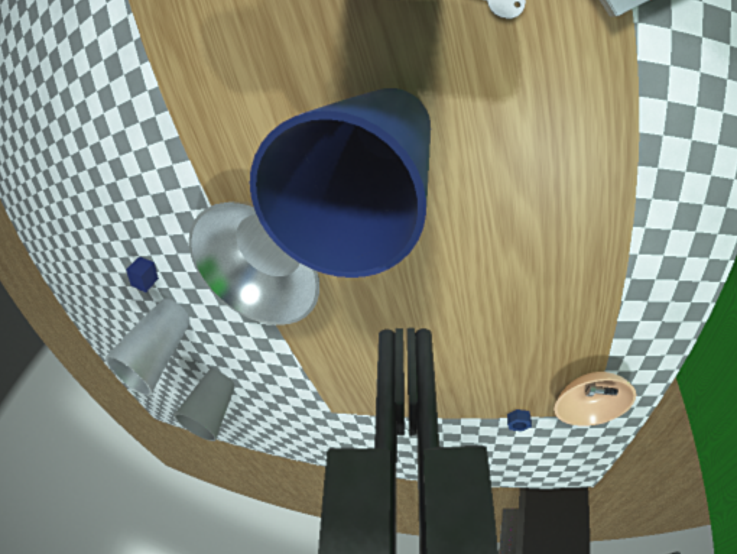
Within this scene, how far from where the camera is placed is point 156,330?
360mm

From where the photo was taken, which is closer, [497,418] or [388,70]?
[388,70]

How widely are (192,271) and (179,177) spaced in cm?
10.8

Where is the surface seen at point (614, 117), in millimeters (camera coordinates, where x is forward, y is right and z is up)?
(171, 144, 97)

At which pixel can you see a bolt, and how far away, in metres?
(598, 389), 0.292 metres

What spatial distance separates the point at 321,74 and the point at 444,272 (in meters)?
0.167

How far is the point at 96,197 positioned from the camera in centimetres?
32.6

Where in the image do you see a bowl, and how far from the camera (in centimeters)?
(250, 266), 31.9 centimeters

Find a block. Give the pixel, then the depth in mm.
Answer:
(142, 274), 347 mm

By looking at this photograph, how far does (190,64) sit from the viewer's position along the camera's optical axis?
0.216m

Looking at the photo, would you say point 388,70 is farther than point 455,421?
No

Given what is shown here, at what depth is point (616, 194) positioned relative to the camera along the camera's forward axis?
199 millimetres

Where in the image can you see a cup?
(346, 182)

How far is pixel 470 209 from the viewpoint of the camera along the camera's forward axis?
0.780 ft

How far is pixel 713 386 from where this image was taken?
0.430 meters

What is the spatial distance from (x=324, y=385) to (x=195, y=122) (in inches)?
12.26

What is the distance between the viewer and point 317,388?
0.428 m

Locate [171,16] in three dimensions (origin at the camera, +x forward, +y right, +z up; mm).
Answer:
(193, -145, 187)

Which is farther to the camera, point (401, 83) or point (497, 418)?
point (497, 418)

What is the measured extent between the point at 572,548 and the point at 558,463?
159.3cm

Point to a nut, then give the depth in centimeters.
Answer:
[519, 417], 35.4 centimeters

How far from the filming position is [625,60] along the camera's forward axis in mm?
148
